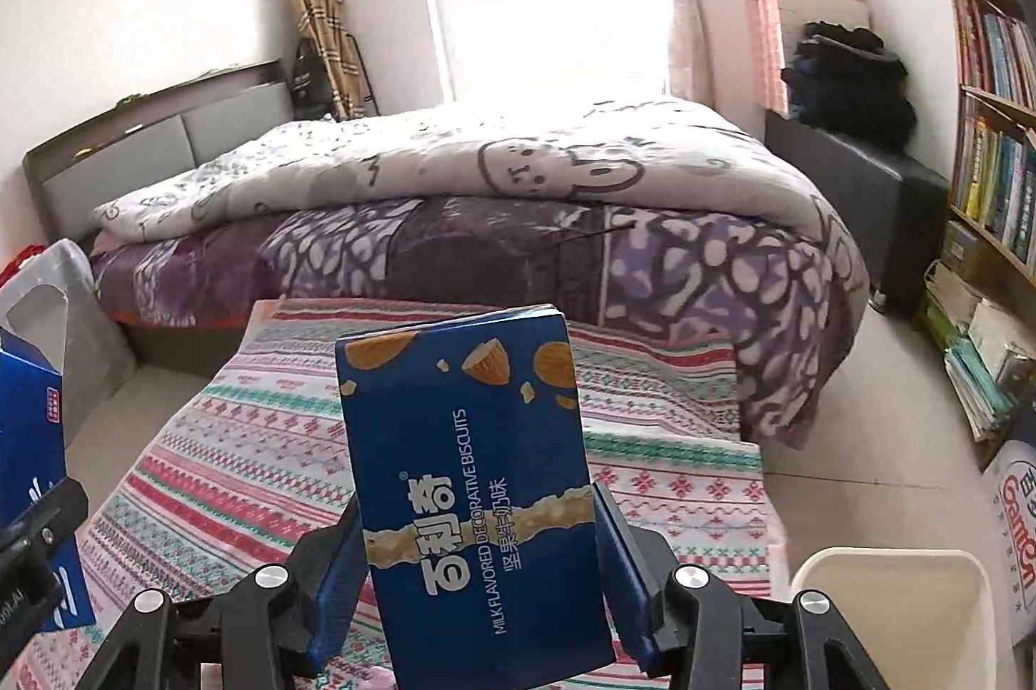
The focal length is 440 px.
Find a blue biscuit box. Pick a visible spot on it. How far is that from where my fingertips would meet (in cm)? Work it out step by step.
Where the fingertips would meet: pixel (489, 506), depth ≈ 12.9 cm
Blue biscuit box: pixel (478, 489), depth ≈ 9.6 cm
Forward = object depth - fingertip depth = 9.6 - 12.9 = -3.3 cm
Right of the fingertips ≈ -0.3 cm
Down from the fingertips ≈ -1.3 cm
Distance = √(forward² + right² + down²) = √((-3.3)² + (-0.3)² + (-1.3)²) = 3.6 cm
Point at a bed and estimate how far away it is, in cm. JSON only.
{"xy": [485, 218], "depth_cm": 50.2}
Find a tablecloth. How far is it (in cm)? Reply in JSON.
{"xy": [257, 432], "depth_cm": 39.4}
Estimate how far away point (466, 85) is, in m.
2.213
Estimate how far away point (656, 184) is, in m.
0.449
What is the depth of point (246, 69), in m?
1.605
